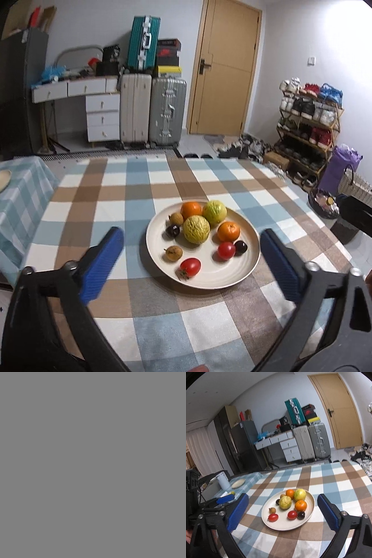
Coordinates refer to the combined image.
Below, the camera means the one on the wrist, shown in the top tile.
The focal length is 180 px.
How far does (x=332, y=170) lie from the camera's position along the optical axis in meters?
1.258

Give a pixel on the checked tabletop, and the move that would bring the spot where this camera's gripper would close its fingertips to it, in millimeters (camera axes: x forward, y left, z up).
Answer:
[127, 198], offset (325, 161, -3)

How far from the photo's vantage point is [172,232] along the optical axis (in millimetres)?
349

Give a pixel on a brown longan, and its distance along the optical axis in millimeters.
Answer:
[174, 253], 300 millimeters

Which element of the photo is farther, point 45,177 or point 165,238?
point 45,177

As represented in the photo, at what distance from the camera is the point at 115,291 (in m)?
0.241

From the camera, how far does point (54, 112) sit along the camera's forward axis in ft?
5.872

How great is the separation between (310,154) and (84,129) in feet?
9.882

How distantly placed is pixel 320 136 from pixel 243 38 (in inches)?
85.86

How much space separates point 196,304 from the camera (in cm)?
24.4

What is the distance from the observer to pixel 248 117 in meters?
3.066

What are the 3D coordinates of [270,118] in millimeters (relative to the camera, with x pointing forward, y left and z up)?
(2568, -1417, 1139)

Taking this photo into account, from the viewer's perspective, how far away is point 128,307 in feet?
0.730

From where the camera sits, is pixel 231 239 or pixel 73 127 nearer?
pixel 231 239

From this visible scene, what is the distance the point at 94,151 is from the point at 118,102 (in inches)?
25.29

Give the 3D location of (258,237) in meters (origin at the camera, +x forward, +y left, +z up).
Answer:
(0.342, -0.152, -0.111)

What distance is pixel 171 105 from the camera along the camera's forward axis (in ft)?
5.931

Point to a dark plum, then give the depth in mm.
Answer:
(240, 247), 327 mm

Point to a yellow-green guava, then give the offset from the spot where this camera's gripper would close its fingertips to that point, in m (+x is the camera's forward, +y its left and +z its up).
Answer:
[215,212], offset (0.243, -0.058, -0.027)

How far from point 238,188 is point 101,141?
74.16 inches

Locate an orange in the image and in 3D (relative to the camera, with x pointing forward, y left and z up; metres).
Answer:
[191,210], at (0.378, -0.011, -0.052)

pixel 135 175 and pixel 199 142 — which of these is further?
pixel 199 142

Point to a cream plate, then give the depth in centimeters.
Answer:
(249, 266), 29.6 centimeters
